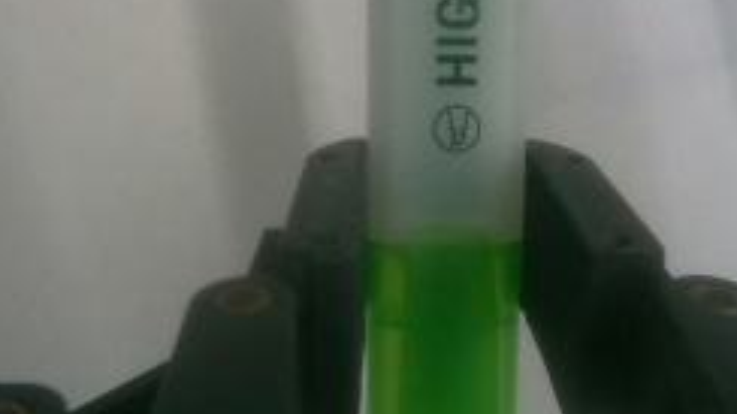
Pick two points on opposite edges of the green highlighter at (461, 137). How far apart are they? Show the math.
Real size ≈ 1.9 cm
Opposite edges: (370, 137), (524, 137)
Size in the image = 524 - 370 = 154 px
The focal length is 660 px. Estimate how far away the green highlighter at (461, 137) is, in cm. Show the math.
Distance from the camera = focal length * real size / size in the image = 660 * 1.9 / 154 = 8.1 cm
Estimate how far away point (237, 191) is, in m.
0.16
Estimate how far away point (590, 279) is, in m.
0.07
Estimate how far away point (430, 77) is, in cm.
7.8
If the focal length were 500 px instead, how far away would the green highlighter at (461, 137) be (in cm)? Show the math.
Distance from the camera = focal length * real size / size in the image = 500 * 1.9 / 154 = 6.2 cm
